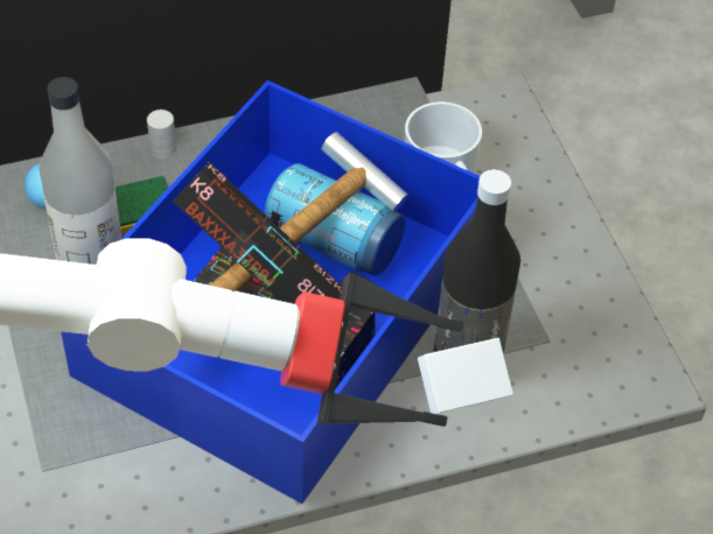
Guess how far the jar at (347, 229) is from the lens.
Around 5.5 ft
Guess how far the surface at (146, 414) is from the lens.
Around 5.3 ft
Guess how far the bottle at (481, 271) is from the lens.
Around 4.9 ft
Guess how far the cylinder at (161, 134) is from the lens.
Around 6.0 ft
